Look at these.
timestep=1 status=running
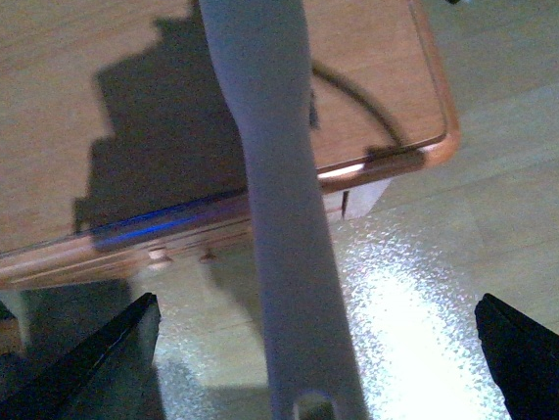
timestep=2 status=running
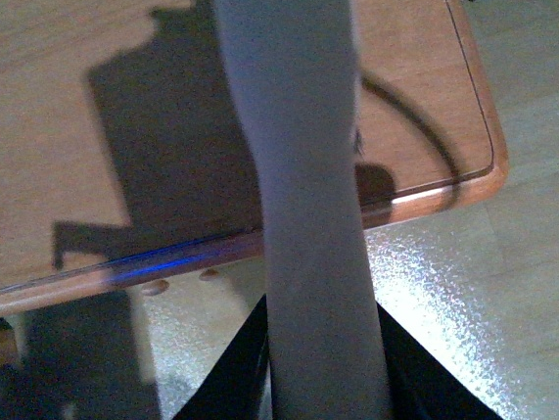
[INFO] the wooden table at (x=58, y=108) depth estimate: 17 centimeters
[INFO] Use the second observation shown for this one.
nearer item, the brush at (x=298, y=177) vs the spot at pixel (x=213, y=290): The brush at (x=298, y=177)
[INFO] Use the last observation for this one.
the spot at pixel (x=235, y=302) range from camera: 66 centimeters
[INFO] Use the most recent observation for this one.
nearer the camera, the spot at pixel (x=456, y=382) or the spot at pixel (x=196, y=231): The spot at pixel (x=456, y=382)
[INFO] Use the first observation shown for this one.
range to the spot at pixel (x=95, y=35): 20 centimeters
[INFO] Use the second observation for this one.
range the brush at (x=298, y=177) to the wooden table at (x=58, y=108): 14 centimeters
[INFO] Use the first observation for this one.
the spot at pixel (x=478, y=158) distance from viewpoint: 67 centimeters
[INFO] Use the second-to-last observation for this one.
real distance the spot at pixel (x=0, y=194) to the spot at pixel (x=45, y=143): 4 centimeters
